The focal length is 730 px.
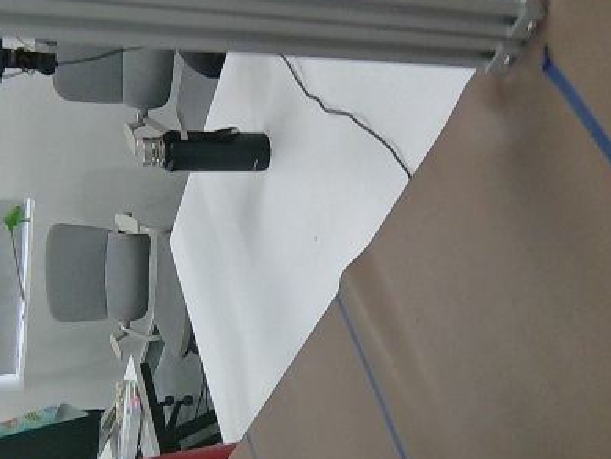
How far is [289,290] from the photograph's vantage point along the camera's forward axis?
124.1 cm

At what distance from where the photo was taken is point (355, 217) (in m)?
1.046

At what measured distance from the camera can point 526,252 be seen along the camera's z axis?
608 mm

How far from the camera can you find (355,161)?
3.416 ft

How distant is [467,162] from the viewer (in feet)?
2.194

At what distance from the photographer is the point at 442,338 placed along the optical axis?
2.332ft

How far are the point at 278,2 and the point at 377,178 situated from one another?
20.71 inches

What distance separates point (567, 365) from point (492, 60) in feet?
0.817

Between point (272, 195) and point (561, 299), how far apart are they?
76.7 cm

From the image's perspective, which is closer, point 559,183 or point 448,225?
point 559,183

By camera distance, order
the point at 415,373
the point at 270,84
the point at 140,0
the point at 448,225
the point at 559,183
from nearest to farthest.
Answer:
1. the point at 140,0
2. the point at 559,183
3. the point at 448,225
4. the point at 415,373
5. the point at 270,84

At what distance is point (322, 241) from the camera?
3.719 feet

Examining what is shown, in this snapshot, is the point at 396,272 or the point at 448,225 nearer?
the point at 448,225

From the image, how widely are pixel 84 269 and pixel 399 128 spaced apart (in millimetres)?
2336

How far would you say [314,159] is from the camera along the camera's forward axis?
1150 mm

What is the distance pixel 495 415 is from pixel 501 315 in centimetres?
9.3

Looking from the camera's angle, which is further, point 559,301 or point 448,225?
point 448,225

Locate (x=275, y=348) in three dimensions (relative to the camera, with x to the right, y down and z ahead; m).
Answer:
(-0.054, 0.215, 1.302)

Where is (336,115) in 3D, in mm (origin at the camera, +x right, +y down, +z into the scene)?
(46, -166, 1081)

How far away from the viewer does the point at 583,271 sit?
55.8cm

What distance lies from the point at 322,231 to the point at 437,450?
18.67 inches

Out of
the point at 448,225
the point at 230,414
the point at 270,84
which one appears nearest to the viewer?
the point at 448,225

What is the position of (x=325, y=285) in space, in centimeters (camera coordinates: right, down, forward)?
(3.2, 8.7, 112.8)
